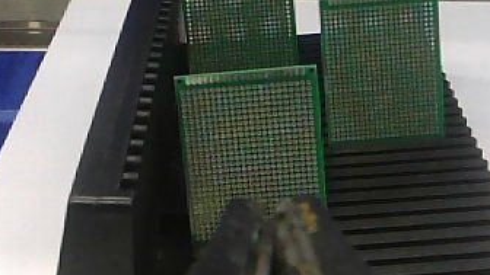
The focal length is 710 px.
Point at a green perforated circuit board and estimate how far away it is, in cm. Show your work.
Pixel: (248, 122)
Endpoints: (183, 160), (323, 145)
Apparent size = sqrt((323 - 183)^2 + (160 - 145)^2) = 141 px
Real size ≈ 6.0 cm
Distance from the camera = focal length * real size / apparent size = 710 * 6.0 / 141 = 30.2 cm
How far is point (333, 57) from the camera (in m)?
0.36
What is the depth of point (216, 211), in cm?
31.2
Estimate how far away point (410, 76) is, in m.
0.36
